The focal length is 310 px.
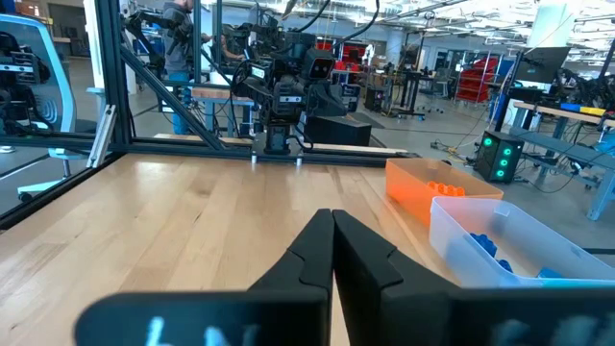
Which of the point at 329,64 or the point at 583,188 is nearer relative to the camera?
the point at 329,64

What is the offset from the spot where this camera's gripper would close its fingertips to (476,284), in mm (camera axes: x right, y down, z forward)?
(184, 111, 245)

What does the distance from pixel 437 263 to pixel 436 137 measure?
3.81 metres

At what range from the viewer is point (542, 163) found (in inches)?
139.05

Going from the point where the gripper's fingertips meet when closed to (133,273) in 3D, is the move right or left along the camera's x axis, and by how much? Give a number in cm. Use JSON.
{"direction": "left", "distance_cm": 20.7}

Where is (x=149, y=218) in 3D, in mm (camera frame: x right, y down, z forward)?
(-235, 69, 464)

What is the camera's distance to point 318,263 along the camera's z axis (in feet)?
0.22

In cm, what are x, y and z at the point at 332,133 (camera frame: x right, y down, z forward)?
(17.4, -27.0, 215.2)

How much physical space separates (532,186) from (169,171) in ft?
11.98

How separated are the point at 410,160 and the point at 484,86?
4.68m

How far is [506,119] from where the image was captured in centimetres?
393.6

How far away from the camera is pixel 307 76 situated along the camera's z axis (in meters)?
0.59

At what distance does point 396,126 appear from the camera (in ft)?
13.89

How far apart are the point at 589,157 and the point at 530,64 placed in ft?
4.45

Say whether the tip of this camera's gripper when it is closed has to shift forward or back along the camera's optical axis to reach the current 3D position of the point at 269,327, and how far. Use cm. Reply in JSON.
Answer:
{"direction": "back", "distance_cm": 7.4}

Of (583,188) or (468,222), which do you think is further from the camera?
(583,188)

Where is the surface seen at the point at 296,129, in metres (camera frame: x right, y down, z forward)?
(-0.026, -0.107, 0.776)

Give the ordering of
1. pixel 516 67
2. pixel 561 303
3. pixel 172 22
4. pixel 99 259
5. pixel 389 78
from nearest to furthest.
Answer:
pixel 561 303 → pixel 99 259 → pixel 172 22 → pixel 516 67 → pixel 389 78

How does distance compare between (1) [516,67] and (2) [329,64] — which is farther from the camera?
(1) [516,67]

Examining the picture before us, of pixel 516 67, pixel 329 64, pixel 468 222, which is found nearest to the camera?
pixel 468 222

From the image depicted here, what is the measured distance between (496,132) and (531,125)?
1.743ft

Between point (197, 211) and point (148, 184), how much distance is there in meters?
0.15

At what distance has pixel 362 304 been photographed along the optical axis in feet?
0.26

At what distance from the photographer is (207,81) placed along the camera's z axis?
230.8 centimetres

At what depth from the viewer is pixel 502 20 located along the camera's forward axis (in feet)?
13.97

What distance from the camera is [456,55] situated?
14.833 feet

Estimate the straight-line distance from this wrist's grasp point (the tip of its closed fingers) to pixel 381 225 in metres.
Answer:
0.42
